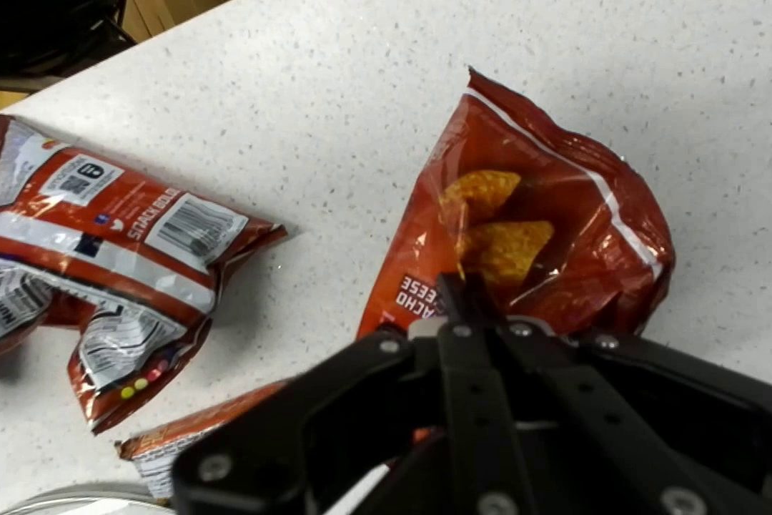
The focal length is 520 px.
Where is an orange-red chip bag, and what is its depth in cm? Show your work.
Pixel: (532, 212)
Endpoints: (409, 199), (646, 318)
Apparent size = sqrt((646 - 409)**2 + (318 - 199)**2) = 265 px
Real size ~ 8.1 cm
Distance = focal length * real size / apparent size = 520 * 8.1 / 265 = 15.9 cm
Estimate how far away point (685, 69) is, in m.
0.258
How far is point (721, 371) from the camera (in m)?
0.110
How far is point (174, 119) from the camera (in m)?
0.274
